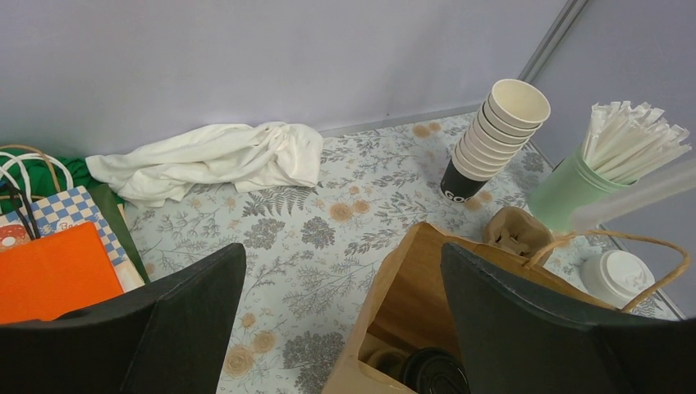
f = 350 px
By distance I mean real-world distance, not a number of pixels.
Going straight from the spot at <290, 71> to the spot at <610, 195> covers 22.6 in.
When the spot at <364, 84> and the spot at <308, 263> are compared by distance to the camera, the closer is the spot at <308, 263>.
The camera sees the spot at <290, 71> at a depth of 23.8 in.
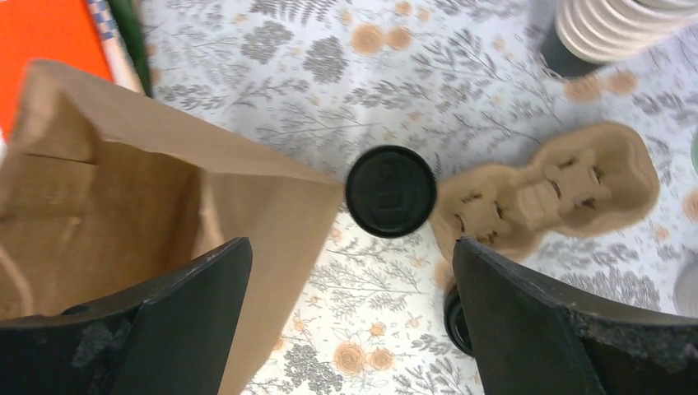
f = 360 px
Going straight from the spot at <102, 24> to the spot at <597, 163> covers 25.0 in.
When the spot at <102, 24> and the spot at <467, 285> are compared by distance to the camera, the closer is the spot at <467, 285>.
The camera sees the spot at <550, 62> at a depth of 14.8 in.
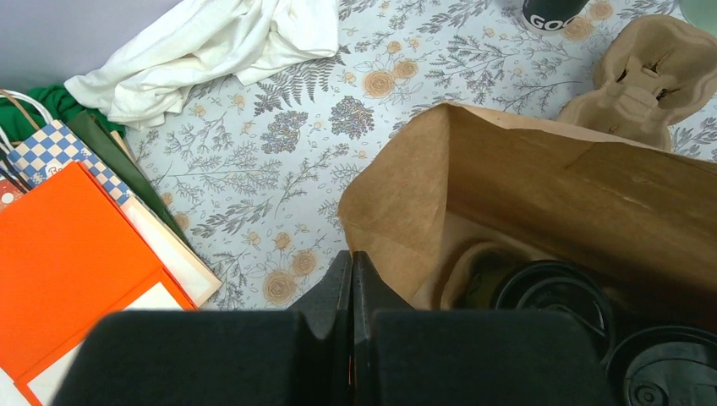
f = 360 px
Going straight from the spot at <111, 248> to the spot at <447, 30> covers 19.7 in.
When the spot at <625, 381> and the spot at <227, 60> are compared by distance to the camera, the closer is the spot at <625, 381>.
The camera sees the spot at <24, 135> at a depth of 17.2 in.
